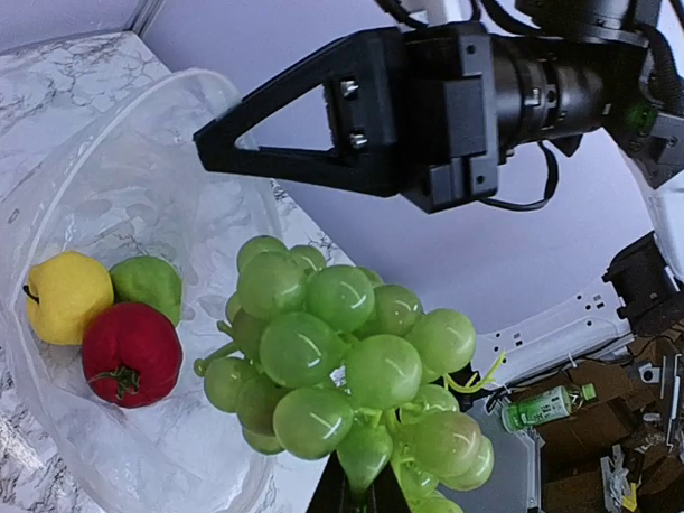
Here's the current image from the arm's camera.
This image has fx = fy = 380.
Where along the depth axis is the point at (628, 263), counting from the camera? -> Its depth is about 0.333 m.
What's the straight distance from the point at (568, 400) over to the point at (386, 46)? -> About 0.763 m.
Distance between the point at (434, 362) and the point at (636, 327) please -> Somewhere around 0.354 m.
